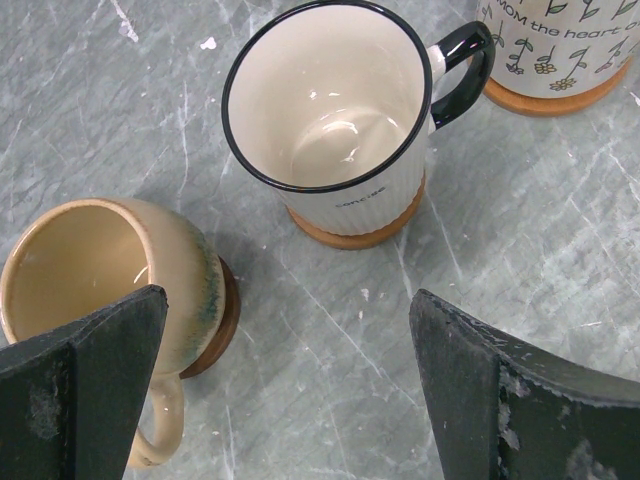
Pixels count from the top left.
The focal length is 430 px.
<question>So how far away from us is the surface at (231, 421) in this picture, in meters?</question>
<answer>0.262 meters</answer>
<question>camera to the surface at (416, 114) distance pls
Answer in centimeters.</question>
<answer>18.4 centimeters</answer>
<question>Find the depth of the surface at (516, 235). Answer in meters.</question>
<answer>0.251 meters</answer>
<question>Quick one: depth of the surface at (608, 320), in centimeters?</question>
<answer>23.3 centimeters</answer>
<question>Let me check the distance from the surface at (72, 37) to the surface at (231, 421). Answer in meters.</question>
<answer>0.337 meters</answer>
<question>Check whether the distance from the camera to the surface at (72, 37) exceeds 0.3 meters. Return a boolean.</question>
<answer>true</answer>
